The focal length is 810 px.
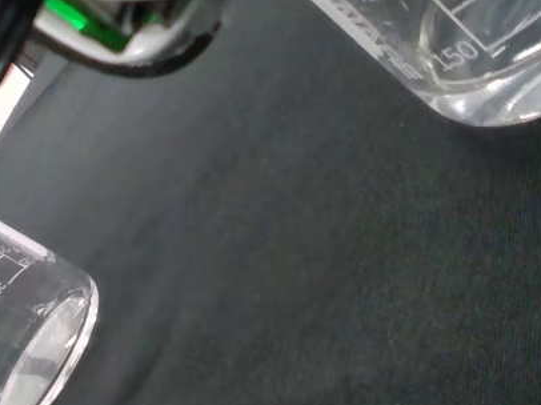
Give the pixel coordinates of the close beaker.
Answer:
[511, 7]

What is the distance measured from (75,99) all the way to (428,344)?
16.40 inches

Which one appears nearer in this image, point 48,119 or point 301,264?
point 301,264

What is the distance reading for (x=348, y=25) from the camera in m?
0.135

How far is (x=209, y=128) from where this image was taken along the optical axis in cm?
27.2

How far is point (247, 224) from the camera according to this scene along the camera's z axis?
204mm

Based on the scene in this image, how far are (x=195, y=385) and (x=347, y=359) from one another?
0.050 meters

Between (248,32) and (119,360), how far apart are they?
13.7cm

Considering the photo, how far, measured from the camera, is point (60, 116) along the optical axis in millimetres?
516

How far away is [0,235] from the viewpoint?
24.8 cm

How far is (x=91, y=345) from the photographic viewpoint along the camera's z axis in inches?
9.51

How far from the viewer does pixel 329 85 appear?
0.704ft

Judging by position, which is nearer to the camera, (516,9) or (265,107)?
(516,9)

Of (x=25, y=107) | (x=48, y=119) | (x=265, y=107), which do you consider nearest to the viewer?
(x=265, y=107)

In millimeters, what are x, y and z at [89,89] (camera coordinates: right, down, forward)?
(-108, -67, 490)

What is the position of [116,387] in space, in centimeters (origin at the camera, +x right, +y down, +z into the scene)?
(-4.0, 4.8, 20.9)

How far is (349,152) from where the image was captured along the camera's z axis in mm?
184

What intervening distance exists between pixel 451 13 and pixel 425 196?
39mm
